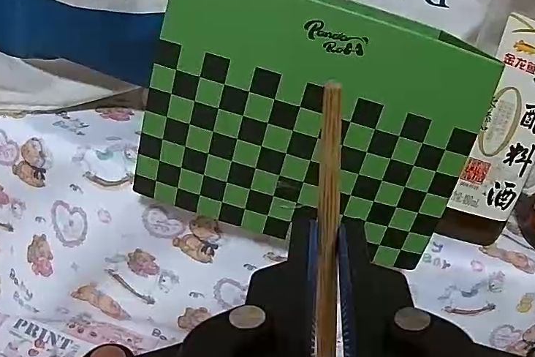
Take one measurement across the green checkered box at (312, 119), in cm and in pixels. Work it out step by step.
Physical size ~ 17.1 cm
Edges: (153, 70), (463, 165)
Size in pixels = sqrt((463 - 153)**2 + (165 - 70)**2) = 324 px
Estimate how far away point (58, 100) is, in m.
0.291
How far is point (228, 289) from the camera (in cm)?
27.9
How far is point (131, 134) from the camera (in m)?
0.295
